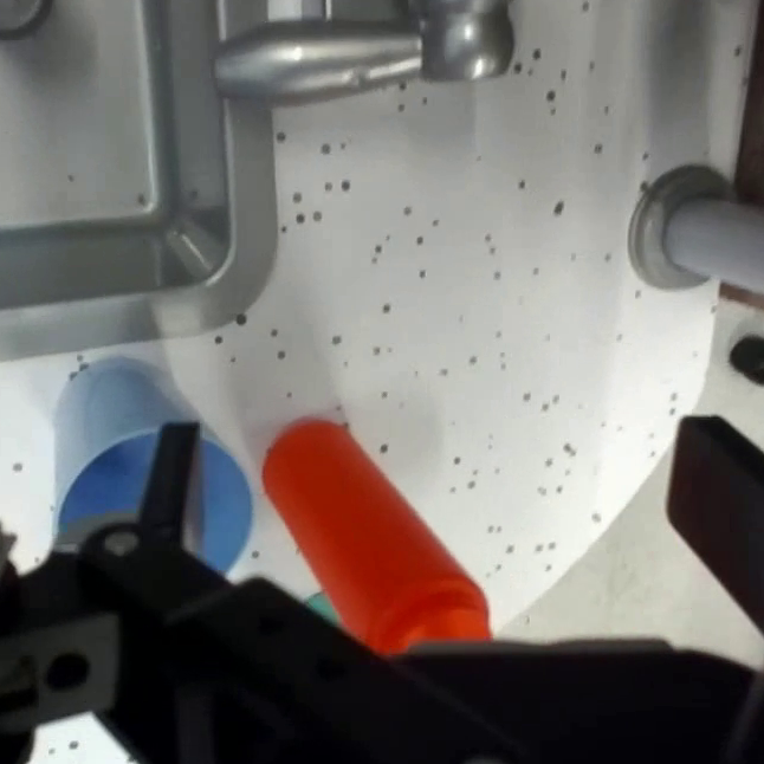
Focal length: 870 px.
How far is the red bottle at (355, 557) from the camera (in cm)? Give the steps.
Real size ≈ 3.2 cm
Edge pixels: (320, 587), (413, 510)
Size in the image = √((413 − 320)² + (587 − 510)²) = 121 px
Distance from the camera = focal length × real size / size in the image = 870 × 3.2 / 121 = 23.0 cm
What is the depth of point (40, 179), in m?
0.297
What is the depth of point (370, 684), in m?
0.082
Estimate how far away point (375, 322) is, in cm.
27.5
